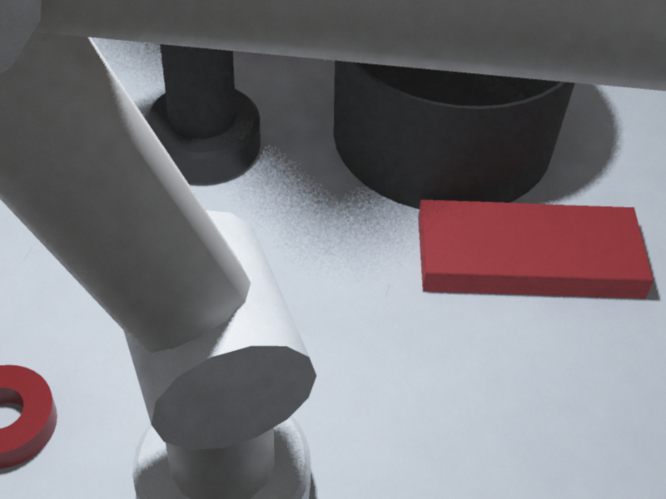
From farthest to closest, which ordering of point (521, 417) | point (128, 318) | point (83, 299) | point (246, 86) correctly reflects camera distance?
point (246, 86), point (83, 299), point (521, 417), point (128, 318)

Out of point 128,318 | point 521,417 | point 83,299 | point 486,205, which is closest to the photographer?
point 128,318

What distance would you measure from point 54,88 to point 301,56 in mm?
87

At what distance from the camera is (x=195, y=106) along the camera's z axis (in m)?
0.789

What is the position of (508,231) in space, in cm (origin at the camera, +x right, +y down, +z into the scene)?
(13.7, -1.4, 77.5)

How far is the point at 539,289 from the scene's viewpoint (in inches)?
29.82

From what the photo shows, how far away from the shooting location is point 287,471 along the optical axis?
2.027 feet

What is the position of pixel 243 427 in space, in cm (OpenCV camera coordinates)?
(-4.6, 9.2, 51.3)

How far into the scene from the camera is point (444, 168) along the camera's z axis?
0.778 meters

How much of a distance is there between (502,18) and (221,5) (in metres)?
0.102

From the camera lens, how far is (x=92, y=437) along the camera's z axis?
66.8 centimetres

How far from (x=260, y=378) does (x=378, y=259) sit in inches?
12.16

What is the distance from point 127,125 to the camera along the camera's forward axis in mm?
381

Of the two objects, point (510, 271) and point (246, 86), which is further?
point (246, 86)

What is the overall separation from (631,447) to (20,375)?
1.374ft

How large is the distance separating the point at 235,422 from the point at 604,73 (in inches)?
9.89

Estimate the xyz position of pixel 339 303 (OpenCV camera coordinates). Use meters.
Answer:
(0.005, 0.041, 0.751)

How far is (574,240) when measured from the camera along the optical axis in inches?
30.37

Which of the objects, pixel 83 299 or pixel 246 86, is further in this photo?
pixel 246 86

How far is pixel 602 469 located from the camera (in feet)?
2.186

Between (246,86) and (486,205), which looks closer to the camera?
(486,205)

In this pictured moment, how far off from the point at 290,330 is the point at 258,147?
1.249ft

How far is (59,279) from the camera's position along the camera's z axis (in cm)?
75.7
